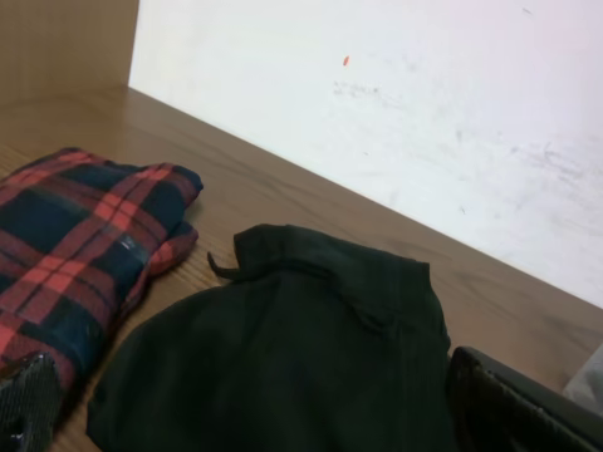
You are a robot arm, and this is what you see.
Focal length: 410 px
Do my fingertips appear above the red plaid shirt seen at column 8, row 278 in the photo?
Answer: no
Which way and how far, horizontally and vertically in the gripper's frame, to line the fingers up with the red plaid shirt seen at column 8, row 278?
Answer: left: 13.8 cm, then down: 5.9 cm
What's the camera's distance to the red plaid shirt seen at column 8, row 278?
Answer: 23.8 cm
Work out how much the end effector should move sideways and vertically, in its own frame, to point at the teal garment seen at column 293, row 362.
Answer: right: 3.1 cm, then down: 11.3 cm
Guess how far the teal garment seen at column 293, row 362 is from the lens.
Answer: 25.1 cm
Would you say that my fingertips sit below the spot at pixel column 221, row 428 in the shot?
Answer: no
